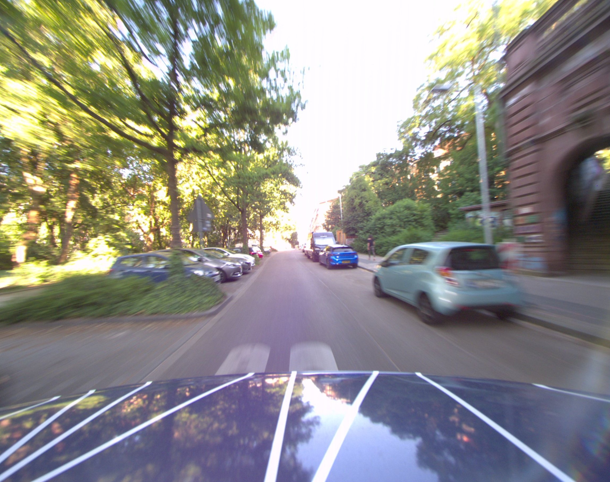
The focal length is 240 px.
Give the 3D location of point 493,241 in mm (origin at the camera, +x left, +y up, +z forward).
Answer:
(-8032, -21, 10723)

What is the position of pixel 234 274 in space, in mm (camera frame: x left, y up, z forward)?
(3139, -1478, 10535)

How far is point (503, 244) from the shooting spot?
985 cm

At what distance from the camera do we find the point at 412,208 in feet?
64.0

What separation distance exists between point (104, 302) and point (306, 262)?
1573 centimetres

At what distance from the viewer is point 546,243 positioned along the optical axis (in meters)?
7.63

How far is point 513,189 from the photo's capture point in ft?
29.2

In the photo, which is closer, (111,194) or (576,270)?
(576,270)

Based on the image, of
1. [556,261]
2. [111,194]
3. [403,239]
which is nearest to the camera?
[556,261]

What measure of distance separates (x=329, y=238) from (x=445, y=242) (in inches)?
371

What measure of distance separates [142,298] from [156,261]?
1.61 m

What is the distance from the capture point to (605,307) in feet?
16.7

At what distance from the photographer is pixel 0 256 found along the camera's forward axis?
12469 mm

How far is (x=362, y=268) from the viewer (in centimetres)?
1442

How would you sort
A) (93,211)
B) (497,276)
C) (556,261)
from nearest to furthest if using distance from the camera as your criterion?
1. (497,276)
2. (556,261)
3. (93,211)

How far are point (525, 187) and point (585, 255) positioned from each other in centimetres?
381

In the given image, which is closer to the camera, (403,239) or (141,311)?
(141,311)

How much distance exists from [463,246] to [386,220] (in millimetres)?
7462

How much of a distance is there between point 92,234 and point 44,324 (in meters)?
15.7

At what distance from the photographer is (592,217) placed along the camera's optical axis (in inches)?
479

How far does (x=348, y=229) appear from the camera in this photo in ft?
86.1

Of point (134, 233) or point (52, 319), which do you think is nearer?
point (52, 319)

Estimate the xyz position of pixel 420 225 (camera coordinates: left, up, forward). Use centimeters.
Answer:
(-911, 122, 1962)
